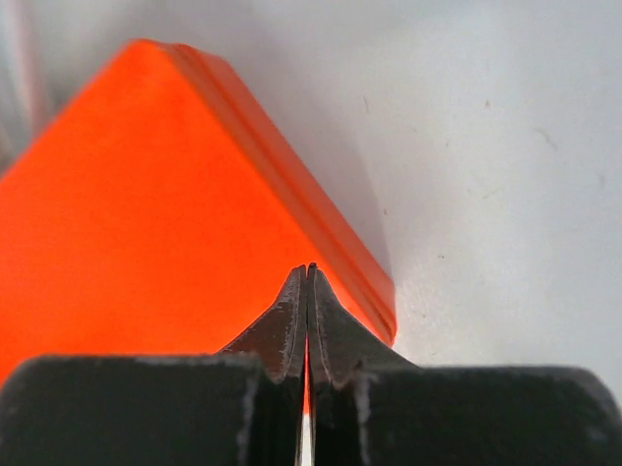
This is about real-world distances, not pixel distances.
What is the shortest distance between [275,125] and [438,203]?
112 mm

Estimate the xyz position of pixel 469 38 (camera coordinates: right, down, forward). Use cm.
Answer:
(8.9, -10.9, 23.5)

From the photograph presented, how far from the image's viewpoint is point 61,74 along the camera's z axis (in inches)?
10.97

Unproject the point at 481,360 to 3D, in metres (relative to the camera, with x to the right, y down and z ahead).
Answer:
(0.115, 0.086, 0.285)

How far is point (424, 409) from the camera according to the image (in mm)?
31

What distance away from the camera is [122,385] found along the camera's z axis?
0.106 ft

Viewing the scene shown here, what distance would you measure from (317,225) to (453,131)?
100 millimetres

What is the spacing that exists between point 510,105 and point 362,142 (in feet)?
0.283

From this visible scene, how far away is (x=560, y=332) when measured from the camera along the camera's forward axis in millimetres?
272

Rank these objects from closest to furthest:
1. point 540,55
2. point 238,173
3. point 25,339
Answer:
point 238,173, point 540,55, point 25,339

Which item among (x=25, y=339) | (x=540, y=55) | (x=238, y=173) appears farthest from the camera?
(x=25, y=339)

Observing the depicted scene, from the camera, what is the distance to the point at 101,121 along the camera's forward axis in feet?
0.684

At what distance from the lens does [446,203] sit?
10.29 inches

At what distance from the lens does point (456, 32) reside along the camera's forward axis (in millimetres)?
236

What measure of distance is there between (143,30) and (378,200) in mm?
181

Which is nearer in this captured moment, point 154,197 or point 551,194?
point 154,197

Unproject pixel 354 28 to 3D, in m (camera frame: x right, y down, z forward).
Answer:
(0.025, -0.119, 0.244)

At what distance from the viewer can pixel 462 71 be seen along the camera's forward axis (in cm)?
24.1

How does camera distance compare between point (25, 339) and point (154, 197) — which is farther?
point (25, 339)

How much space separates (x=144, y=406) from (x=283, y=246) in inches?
7.24

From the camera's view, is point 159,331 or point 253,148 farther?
point 159,331

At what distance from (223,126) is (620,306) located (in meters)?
0.260

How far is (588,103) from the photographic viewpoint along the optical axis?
0.769ft
